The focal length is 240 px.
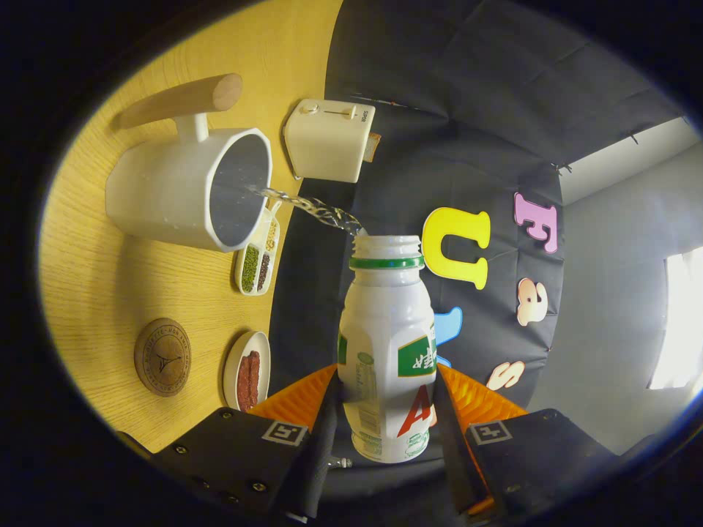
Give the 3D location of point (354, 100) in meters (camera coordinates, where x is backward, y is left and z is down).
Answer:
(-0.733, 0.025, -0.731)

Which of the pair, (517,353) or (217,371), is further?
(517,353)

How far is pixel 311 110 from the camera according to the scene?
0.347m

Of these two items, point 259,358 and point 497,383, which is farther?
point 497,383

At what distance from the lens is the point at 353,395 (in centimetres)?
11.0

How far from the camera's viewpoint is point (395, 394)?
0.097 m

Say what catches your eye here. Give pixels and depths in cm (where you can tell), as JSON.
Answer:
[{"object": "wooden handle", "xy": [184, 101]}, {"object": "thin clear stream", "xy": [309, 206]}, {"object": "white plastic bottle", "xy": [387, 337], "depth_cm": 9.6}, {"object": "white toaster", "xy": [329, 140], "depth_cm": 37.5}, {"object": "round brown coaster", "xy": [162, 356]}, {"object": "wooden table", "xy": [99, 285]}]

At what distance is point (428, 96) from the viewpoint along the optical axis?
0.653m

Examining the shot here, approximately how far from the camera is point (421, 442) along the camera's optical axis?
0.352 ft

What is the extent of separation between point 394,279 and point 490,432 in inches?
3.21

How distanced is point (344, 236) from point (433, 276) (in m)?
0.312

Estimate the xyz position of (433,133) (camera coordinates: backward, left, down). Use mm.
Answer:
(-768, -295, -589)

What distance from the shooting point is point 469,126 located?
755 millimetres

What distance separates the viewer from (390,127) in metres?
0.761

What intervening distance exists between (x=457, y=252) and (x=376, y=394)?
0.735 metres

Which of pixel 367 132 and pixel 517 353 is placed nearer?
pixel 367 132

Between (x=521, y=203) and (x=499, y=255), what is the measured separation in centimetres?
29.9

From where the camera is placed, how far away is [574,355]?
2.686 ft
